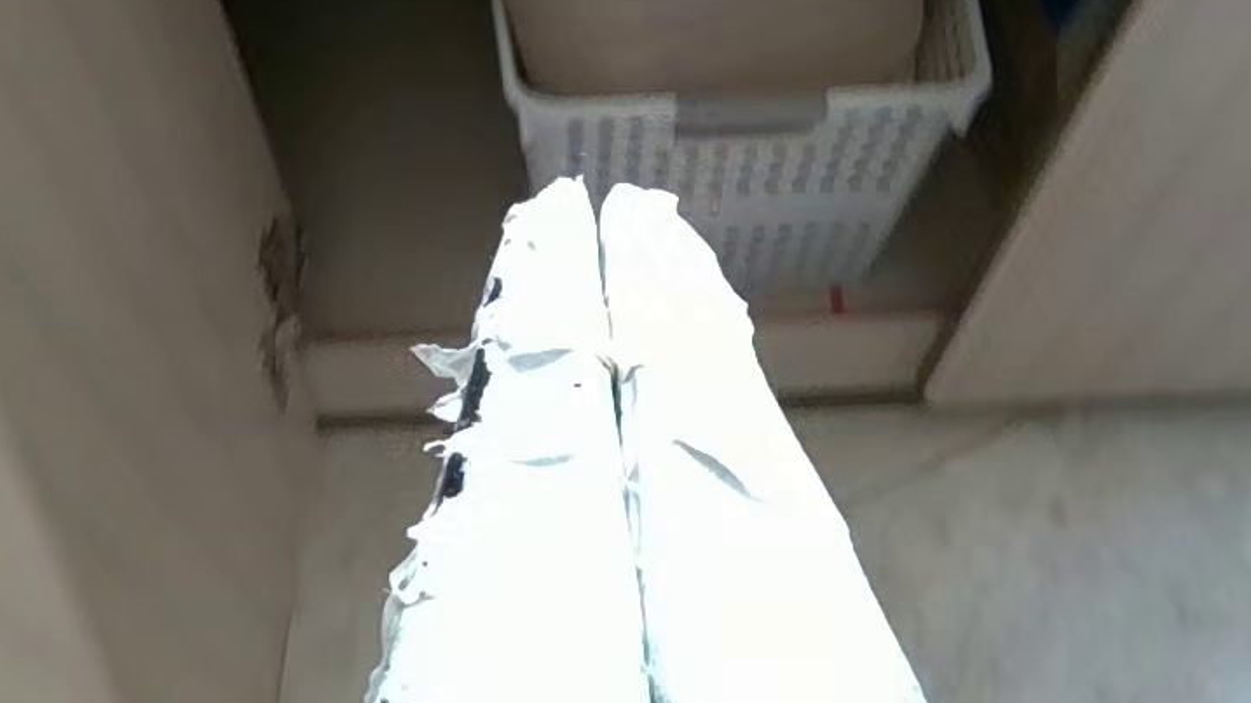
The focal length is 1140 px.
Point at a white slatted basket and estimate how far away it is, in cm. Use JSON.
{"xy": [789, 170], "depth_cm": 64.8}
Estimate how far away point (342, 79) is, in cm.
88.4
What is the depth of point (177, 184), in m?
0.51
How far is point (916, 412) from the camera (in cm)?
80.3
